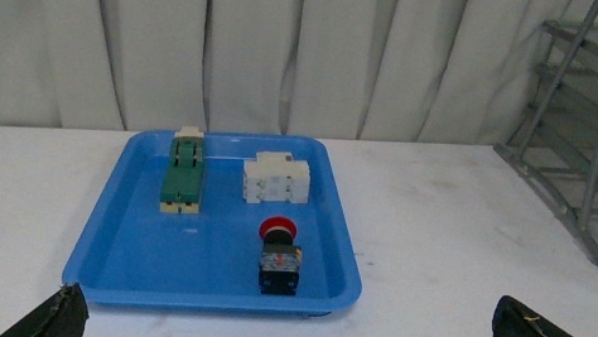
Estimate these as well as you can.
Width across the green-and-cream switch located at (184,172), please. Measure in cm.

approx. 4.4 cm

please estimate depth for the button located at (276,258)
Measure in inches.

approx. 18.4 in

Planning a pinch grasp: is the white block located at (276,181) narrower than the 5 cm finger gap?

no

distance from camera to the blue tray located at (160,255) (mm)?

approx. 516 mm

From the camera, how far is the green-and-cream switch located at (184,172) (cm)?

approx. 60.3 cm

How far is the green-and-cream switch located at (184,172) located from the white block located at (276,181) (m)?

approx. 0.110 m

